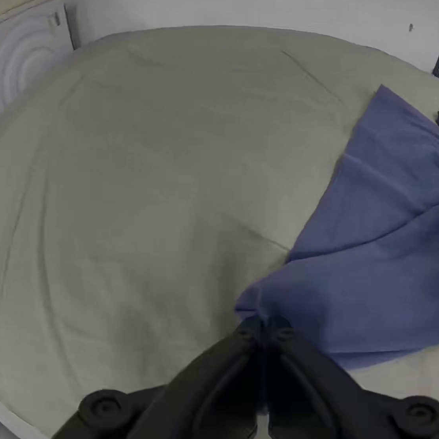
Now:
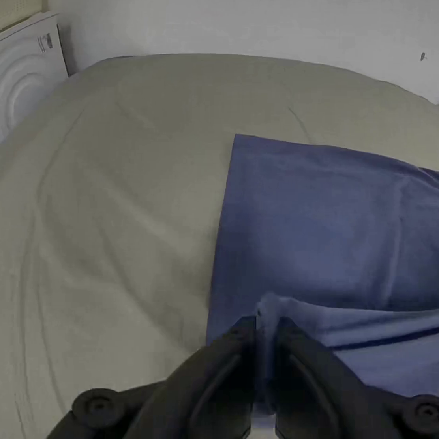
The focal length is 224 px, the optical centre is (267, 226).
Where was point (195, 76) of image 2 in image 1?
[198, 36]
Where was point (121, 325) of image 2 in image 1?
[128, 163]
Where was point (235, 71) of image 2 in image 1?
[234, 33]
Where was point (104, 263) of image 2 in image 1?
[119, 129]
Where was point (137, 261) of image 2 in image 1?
[151, 123]
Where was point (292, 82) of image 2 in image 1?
[286, 40]
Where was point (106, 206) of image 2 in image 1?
[125, 101]
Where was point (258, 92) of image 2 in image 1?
[256, 43]
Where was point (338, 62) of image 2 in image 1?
[330, 32]
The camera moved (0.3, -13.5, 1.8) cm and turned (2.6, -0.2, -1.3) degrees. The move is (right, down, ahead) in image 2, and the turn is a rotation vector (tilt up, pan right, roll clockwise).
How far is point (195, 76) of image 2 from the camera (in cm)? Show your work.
Match in image 1: (198, 36)
Lens distortion: too large to triangulate
Estimated depth ≈ 46.7 cm
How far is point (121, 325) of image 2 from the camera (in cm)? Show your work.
Match in image 1: (128, 163)
Lens distortion: too large to triangulate
Estimated depth ≈ 15.3 cm
